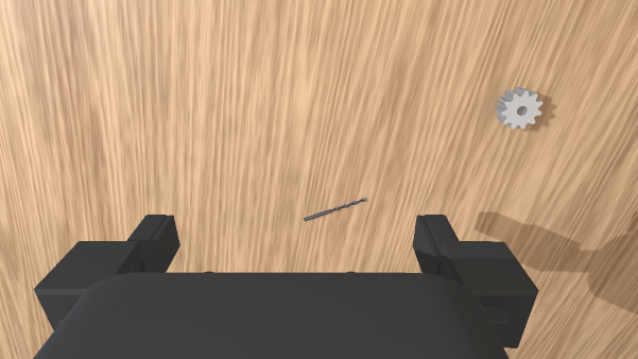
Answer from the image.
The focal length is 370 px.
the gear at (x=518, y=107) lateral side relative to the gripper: right
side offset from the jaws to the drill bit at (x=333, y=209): right 2.0 centimetres
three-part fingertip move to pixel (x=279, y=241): left 2.5 centimetres, down 11.0 centimetres and forward 13.6 centimetres
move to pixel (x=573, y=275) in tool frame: right 22.5 centimetres, down 13.5 centimetres and forward 12.4 centimetres
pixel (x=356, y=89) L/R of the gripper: right
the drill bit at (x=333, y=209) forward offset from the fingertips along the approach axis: 13.3 centimetres
